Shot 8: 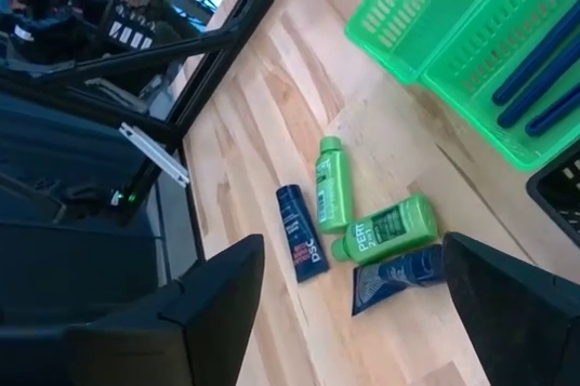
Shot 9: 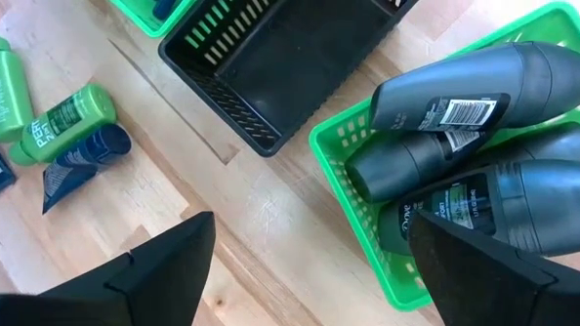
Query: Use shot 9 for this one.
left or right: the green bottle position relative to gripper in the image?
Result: left
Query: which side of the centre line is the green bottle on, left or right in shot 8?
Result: right
